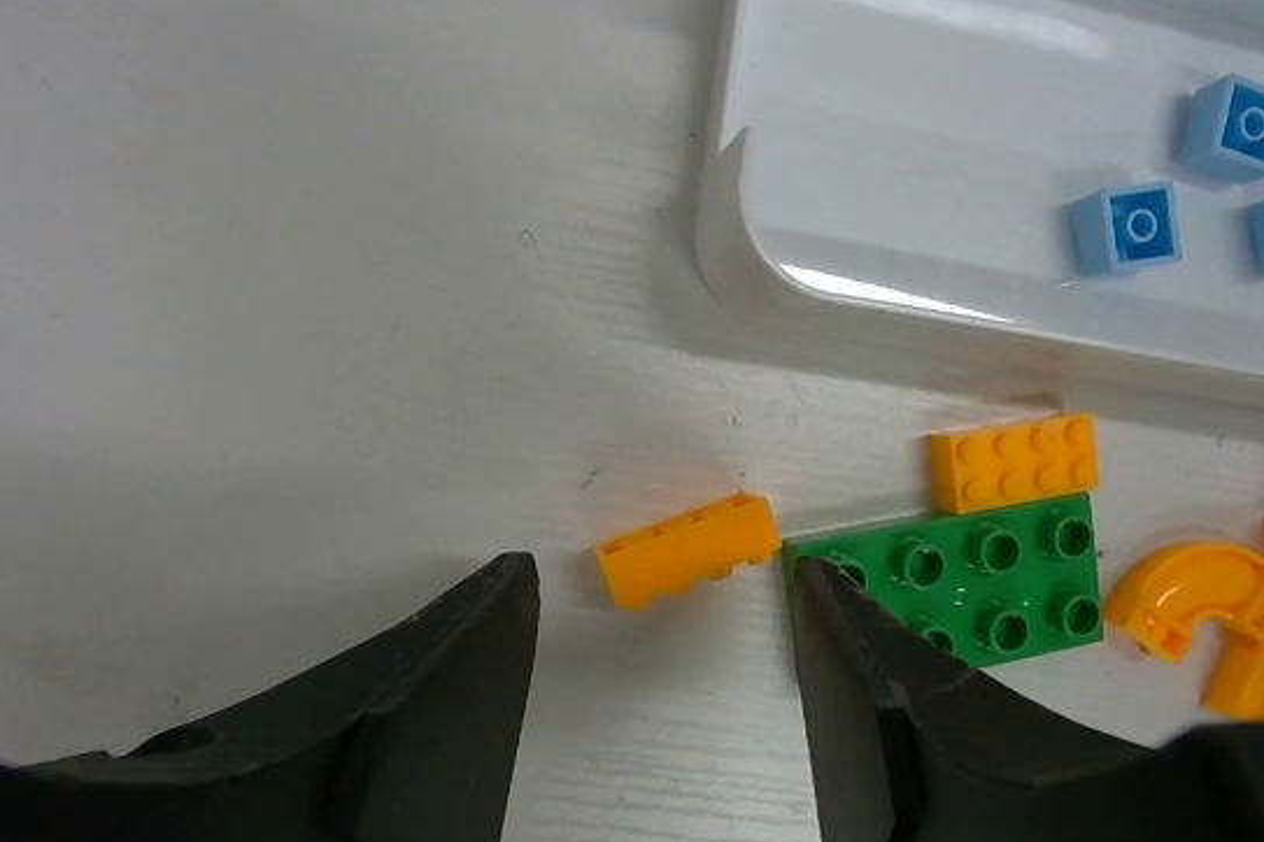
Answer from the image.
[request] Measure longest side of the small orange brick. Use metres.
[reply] I'd put the small orange brick at 0.03 m.
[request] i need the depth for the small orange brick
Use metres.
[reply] Looks like 0.16 m.
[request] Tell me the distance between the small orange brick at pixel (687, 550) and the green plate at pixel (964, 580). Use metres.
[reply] It's about 0.06 m.
